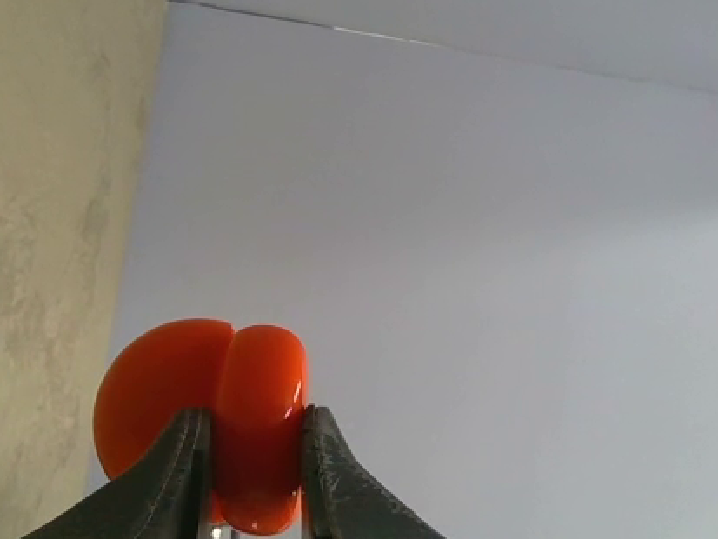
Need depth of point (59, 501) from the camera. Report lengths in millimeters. Around 639 mm
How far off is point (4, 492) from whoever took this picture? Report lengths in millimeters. Around 480 mm
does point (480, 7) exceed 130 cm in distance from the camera Nope
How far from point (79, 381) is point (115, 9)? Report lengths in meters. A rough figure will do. Around 0.35 m
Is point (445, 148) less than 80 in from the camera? Yep
